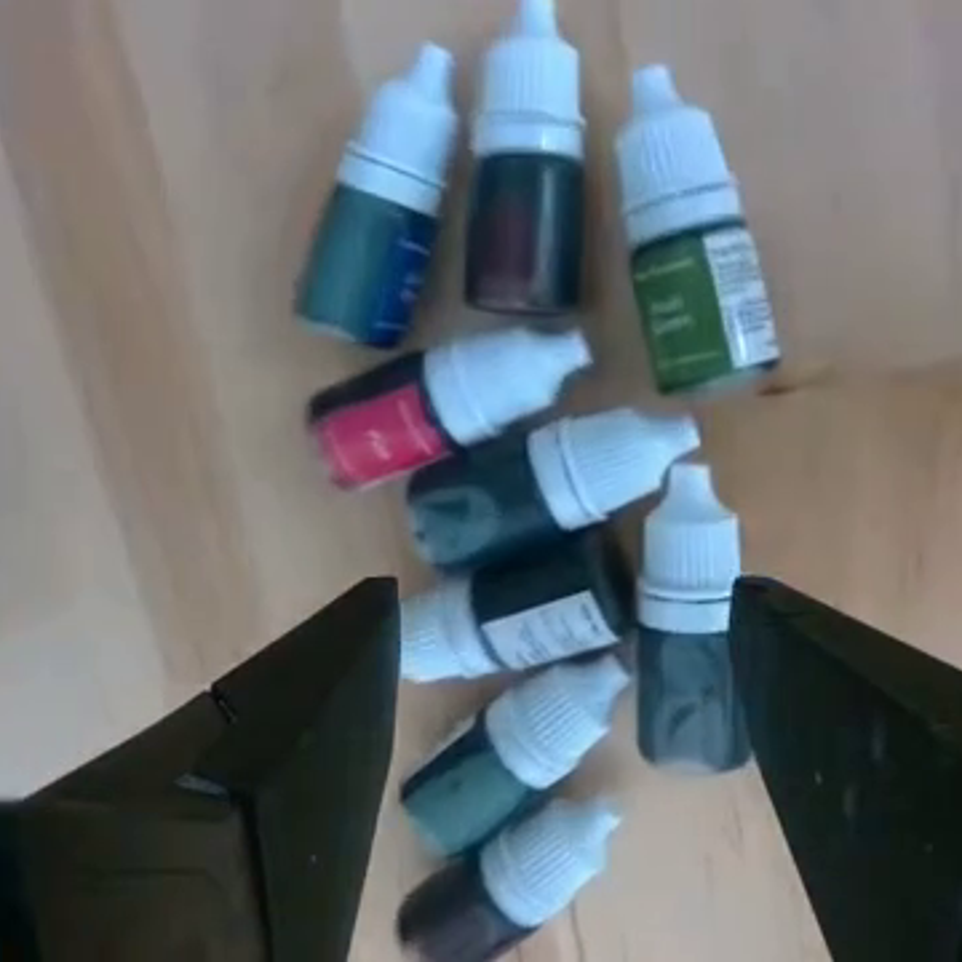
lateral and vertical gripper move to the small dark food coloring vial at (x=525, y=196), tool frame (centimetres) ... left: 0.7, then up: 4.9
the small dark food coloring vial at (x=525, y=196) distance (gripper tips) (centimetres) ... 6.4
